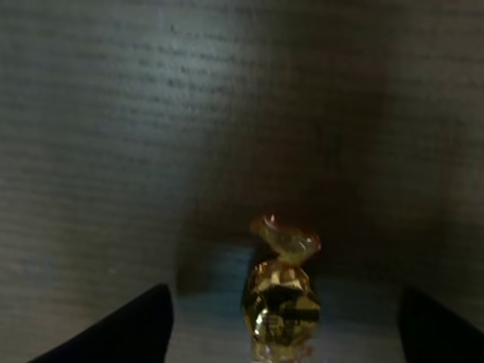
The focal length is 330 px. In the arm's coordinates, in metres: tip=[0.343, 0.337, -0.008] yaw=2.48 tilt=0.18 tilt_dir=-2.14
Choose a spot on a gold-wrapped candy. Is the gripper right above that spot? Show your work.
Gold-wrapped candy: pixel (281, 303)
Going straight down, the gripper lands at: (290, 285)
Gap right in the picture ≈ -0.002 m
Gap up in the picture ≈ 0.002 m
Picture right, in the arm's axes = (cos(yaw), sin(yaw)) = (cos(2.48), sin(2.48)) = (-0.789, 0.614)
Picture up, in the arm's axes = (-sin(yaw), cos(yaw)) = (-0.614, -0.789)
Move = gap right × picture right + gap up × picture up = -0.002 × (-0.789, 0.614) + 0.002 × (-0.614, -0.789) = (0.000, -0.003) m
Target = tip + move = (0.343, 0.337) + (0.000, -0.003) = (0.343, 0.334) m
Distance to move = √(0.000² + (-0.003)²) = 0.003 m
Lined up (within 0.02 m)? 0.003 < 0.02, so yes
